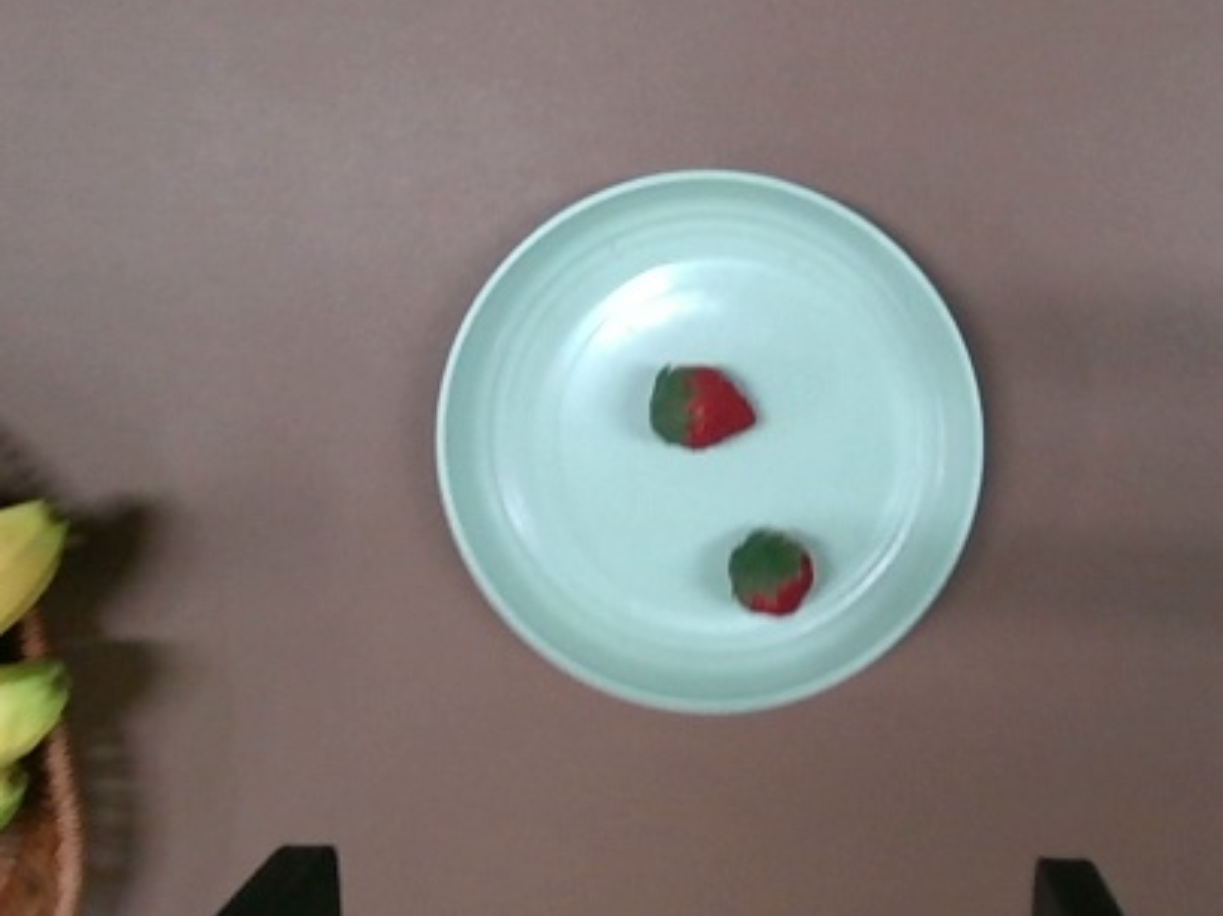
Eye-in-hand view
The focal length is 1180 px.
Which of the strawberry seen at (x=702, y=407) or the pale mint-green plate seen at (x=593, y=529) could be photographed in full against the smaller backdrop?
the strawberry
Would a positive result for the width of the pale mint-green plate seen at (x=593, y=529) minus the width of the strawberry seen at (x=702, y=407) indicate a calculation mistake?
no
